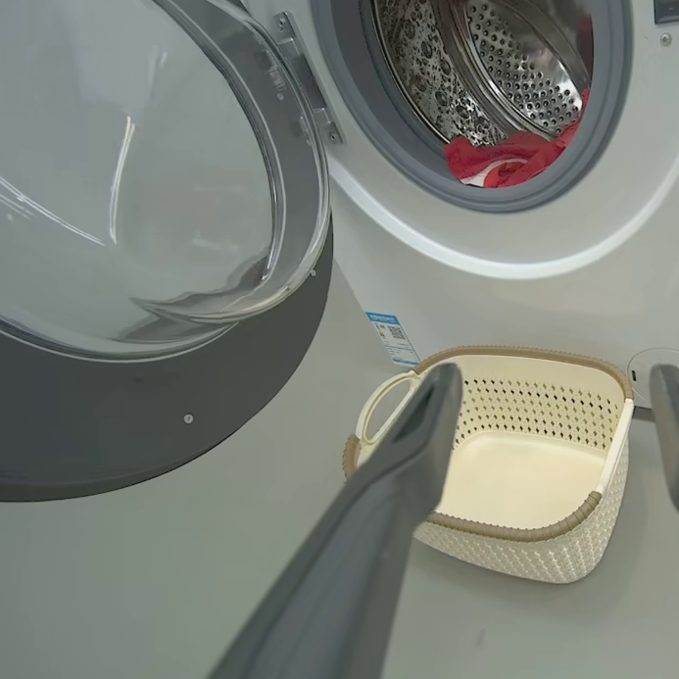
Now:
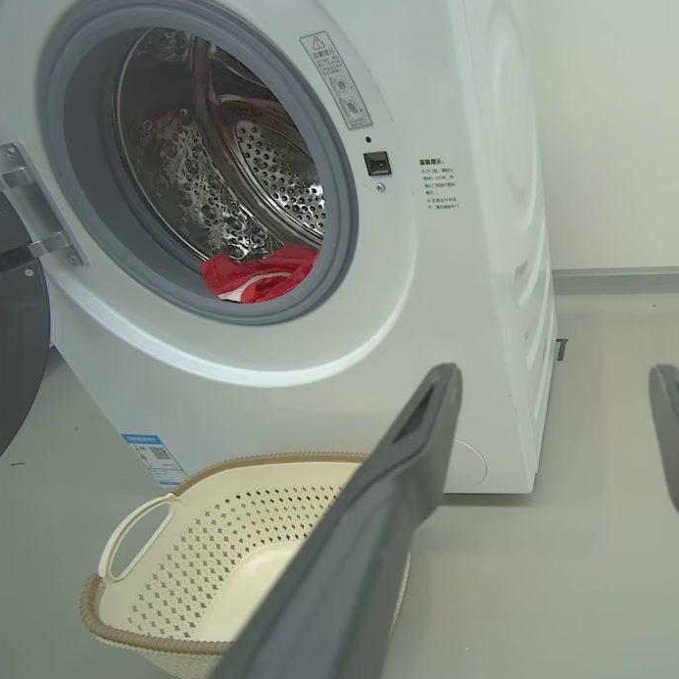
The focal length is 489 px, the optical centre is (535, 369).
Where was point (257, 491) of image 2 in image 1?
[483, 379]
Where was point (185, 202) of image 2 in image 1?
[421, 87]
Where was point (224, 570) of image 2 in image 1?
[450, 447]
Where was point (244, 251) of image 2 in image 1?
[477, 138]
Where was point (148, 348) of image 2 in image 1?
[394, 232]
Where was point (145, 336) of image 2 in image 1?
[392, 220]
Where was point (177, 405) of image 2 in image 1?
[414, 290]
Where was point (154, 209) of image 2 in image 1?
[404, 88]
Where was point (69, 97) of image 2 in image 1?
out of view
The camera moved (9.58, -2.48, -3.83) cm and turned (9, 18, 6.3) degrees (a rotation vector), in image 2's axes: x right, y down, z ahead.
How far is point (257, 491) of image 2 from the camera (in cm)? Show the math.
Same point in image 1: (483, 379)
Lens distortion: small
Without the rotation = (483, 379) rotated by (-9, -18, -6.3) degrees = (320, 477)
Parallax in x = 320 - 257 = 63 px
Pixels from centre = 320 - 535 = -215 px
Depth = (focal length * move right - pixels from centre * move ahead) / parallax = (489 * 9.58 - (-215) * (-3.83)) / 63 = (4684.62 - 823.45) / 63 = 3861.17 / 63 = 61.3 cm
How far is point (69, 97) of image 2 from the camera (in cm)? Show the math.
Same point in image 1: out of view, so can't triangulate
Depth ≈ 44.4 cm
